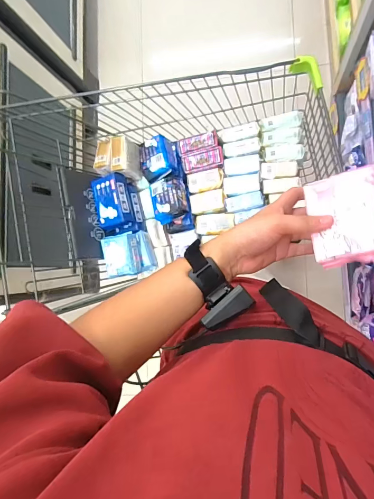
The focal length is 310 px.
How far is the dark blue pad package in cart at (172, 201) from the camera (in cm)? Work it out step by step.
Opposite edges: (163, 178), (172, 221)
True span ≈ 13.8 cm
Span in the image = √((172 - 163)² + (221 - 178)²) = 44 px
Depth = focal length × true span / span in the image = 310 × 13.8 / 44 = 97.2 cm
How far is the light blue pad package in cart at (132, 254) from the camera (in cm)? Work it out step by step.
Opposite edges: (103, 259), (153, 249)
True span ≈ 15.4 cm
Span in the image = √((153 - 103)² + (259 - 249)²) = 51 px
Depth = focal length × true span / span in the image = 310 × 15.4 / 51 = 93.6 cm
